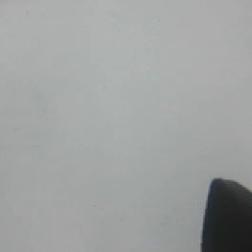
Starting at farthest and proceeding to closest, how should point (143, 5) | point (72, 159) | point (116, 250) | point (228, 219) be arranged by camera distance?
point (143, 5) → point (72, 159) → point (116, 250) → point (228, 219)

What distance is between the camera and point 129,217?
376 millimetres

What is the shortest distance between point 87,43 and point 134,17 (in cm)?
6.8

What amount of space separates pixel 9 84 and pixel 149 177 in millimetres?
156

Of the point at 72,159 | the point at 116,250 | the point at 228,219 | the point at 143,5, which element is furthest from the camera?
the point at 143,5

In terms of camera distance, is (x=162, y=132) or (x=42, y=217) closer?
(x=42, y=217)

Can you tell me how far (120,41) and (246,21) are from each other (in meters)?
0.148

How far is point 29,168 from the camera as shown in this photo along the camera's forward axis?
1.276 feet

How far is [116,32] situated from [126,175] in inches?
6.77

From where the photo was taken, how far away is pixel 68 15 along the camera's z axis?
0.506 m

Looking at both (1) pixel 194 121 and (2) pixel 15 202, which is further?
(1) pixel 194 121

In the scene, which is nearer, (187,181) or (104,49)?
(187,181)

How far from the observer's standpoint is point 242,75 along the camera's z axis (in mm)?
488

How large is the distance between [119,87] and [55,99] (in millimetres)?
62

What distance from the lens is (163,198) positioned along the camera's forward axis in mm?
390

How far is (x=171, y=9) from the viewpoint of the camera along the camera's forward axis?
53.5 centimetres

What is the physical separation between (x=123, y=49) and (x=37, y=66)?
0.090m

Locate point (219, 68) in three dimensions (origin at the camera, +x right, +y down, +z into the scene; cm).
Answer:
(9.3, -5.8, 49.0)

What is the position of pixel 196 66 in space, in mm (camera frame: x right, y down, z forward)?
(69, -60, 486)

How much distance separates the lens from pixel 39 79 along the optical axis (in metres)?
0.447

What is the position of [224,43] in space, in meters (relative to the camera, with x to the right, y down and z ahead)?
(0.102, -0.087, 0.512)

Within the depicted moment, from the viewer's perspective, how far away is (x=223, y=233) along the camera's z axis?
4.51 inches

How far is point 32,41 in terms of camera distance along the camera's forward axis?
477mm
